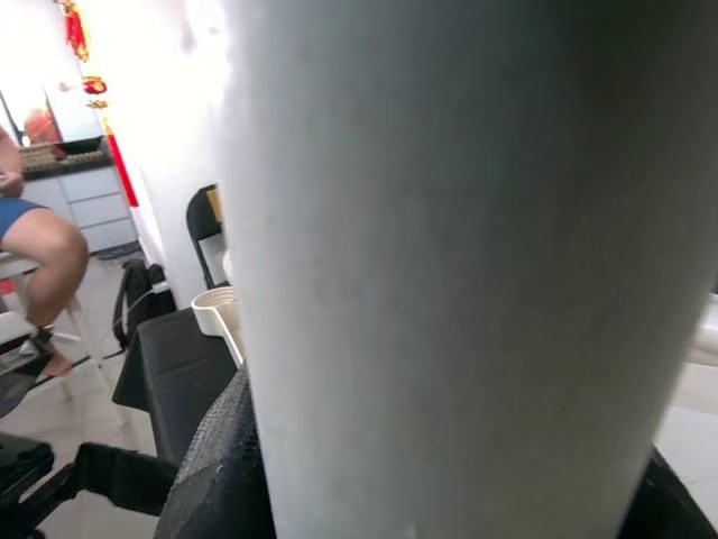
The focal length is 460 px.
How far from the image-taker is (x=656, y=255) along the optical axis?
4.5 centimetres

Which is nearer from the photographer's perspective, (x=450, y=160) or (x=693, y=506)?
(x=450, y=160)

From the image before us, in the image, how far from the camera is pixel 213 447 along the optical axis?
6.3cm

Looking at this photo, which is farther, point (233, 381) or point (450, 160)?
point (233, 381)

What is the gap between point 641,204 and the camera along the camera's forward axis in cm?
4.3

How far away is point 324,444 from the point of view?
0.056 metres

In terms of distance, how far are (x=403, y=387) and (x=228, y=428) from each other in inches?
1.13

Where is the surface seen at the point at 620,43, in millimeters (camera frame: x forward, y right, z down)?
(38, 22, -18)

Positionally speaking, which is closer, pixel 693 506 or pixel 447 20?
pixel 447 20

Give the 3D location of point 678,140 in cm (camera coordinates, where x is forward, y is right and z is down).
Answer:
(4.1, 2.9, -1.1)

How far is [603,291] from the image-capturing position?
4.5 cm

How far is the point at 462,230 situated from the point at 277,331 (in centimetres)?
2.5

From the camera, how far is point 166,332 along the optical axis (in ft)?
2.341

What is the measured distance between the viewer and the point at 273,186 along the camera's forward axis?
4.8 centimetres

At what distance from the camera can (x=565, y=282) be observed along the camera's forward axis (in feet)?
0.147

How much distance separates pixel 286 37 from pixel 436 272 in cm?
2.6

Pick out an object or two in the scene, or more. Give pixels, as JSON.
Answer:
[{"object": "black chair", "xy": [203, 217]}]
